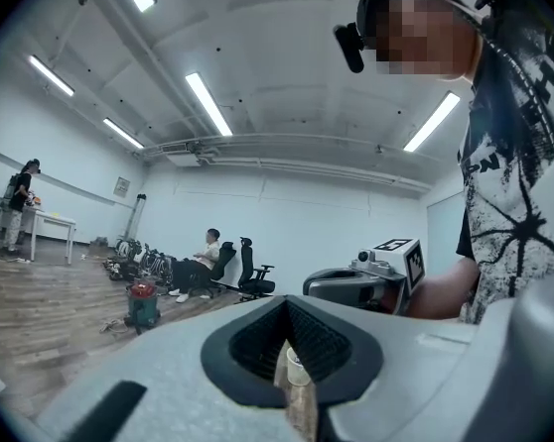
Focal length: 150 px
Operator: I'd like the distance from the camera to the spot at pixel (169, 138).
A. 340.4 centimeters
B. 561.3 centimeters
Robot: A.
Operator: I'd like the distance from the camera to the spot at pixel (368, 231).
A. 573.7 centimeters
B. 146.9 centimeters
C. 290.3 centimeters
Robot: C.
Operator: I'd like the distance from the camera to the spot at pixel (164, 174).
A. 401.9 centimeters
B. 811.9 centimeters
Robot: A.
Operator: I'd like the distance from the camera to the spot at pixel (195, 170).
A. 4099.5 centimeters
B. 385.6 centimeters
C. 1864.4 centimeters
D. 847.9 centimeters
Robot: B.
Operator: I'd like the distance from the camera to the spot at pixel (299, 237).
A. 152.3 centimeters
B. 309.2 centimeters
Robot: B.
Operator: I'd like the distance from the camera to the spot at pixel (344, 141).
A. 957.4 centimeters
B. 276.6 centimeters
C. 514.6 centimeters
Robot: B.
